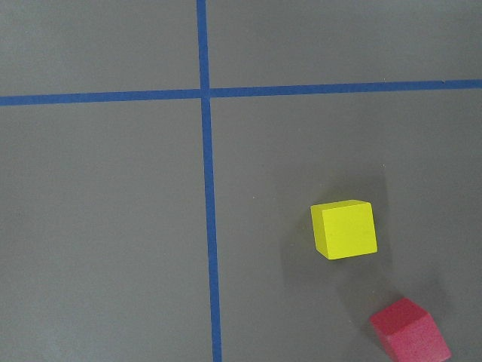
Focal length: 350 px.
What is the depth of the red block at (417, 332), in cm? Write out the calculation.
Real size ≈ 5.7 cm
Edges: (386, 349), (435, 323)
Size in pixels = √((435 - 386)² + (349 - 323)²) = 55 px
Distance from the camera = focal length × real size / size in pixels = 350 × 5.7 / 55 = 36.3 cm
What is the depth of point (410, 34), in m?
0.392
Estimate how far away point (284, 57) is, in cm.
38.8
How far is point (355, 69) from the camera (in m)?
0.390
